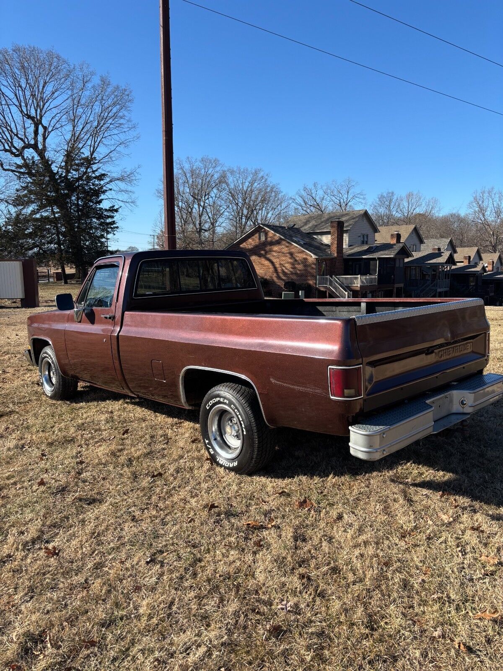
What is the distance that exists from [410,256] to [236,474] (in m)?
43.9

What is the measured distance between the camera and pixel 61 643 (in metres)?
2.32

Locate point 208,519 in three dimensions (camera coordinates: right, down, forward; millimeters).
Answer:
(-305, 1322, 3371)

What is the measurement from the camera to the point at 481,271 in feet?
189

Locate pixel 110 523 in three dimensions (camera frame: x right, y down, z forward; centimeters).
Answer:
(-101, 135, 337)

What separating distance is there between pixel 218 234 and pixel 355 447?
70192mm

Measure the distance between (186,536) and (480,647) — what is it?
71.0 inches

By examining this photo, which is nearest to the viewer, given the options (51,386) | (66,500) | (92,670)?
(92,670)

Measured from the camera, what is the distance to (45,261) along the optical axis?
129 ft

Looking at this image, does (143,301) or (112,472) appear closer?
(112,472)

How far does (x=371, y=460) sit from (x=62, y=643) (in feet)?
6.43

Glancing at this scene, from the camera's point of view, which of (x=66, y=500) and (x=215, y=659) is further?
(x=66, y=500)

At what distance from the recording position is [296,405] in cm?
331

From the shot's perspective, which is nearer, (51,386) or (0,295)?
(51,386)

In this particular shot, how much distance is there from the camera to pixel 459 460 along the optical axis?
4.21m

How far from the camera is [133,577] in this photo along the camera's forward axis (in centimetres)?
279

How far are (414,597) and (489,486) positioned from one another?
1563mm

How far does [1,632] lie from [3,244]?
3998cm

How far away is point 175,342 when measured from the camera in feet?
13.9

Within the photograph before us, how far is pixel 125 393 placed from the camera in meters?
5.21

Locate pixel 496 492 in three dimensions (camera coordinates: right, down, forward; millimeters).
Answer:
(1904, 1216, 3650)

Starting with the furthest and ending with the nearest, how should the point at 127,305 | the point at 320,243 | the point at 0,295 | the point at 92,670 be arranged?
the point at 320,243
the point at 0,295
the point at 127,305
the point at 92,670

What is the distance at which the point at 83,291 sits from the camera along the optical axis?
5.64 meters
